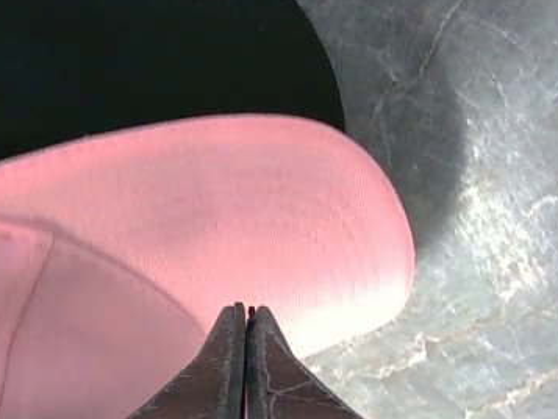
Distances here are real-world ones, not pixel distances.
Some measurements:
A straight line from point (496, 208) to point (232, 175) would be 4.2 inches long.
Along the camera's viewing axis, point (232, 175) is 7.1 inches out.
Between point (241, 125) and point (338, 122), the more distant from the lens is point (338, 122).
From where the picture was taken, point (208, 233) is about 7.1 inches away.
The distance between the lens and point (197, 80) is 8.0 inches.
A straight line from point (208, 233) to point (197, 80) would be 2.2 inches long.
